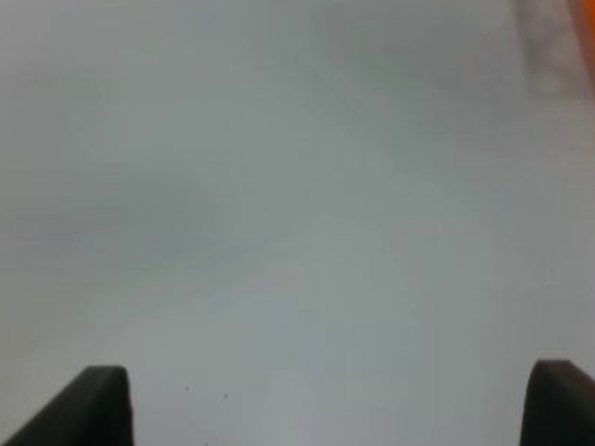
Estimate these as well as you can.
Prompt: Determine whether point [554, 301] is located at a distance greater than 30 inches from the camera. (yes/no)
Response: no

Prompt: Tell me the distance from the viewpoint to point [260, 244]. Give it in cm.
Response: 39.7 centimeters

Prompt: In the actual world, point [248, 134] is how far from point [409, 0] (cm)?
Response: 13.0 centimeters

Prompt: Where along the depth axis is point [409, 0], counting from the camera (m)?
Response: 0.481 meters

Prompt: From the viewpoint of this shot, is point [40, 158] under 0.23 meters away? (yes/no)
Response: no

